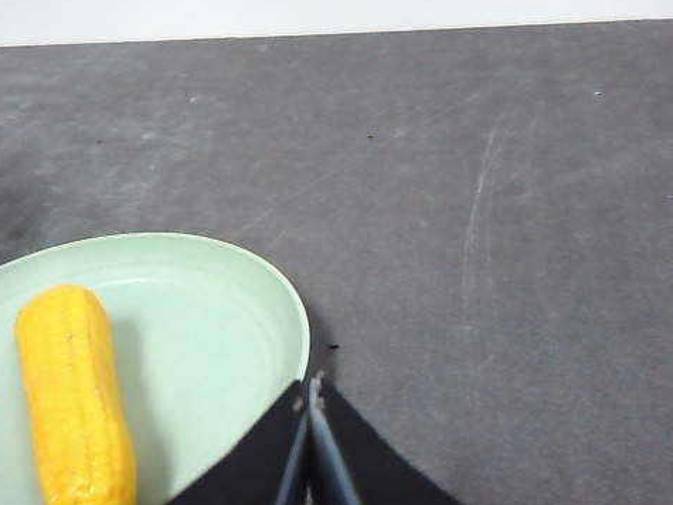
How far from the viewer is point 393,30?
2.490 ft

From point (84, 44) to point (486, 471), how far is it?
0.740 m

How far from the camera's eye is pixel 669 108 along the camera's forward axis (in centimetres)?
52.3

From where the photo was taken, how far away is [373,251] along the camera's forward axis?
37.8cm

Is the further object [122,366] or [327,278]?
[327,278]

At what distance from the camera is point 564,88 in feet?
1.876

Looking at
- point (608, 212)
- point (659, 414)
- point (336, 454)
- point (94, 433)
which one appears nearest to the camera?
point (336, 454)

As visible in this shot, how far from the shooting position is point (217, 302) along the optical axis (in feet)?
1.087

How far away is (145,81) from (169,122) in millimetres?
121

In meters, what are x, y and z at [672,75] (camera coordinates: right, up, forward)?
(0.293, 0.154, 0.579)

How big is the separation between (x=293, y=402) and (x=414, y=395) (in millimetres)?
177

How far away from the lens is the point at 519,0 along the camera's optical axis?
72.8 cm

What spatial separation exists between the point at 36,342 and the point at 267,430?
0.650 feet

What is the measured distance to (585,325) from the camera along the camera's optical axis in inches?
12.36

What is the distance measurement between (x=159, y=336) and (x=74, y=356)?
63 millimetres

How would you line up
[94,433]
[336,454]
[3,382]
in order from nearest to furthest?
[336,454] < [94,433] < [3,382]

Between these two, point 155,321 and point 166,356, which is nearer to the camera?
point 166,356

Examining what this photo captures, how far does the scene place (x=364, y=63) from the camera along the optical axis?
668mm

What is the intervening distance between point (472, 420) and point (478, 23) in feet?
1.933

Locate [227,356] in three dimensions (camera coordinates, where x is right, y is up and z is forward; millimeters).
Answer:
(-52, -50, 302)

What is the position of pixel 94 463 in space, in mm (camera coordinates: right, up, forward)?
(-84, -73, 218)

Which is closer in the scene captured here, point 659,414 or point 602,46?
point 659,414

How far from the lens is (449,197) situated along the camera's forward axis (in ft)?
1.393
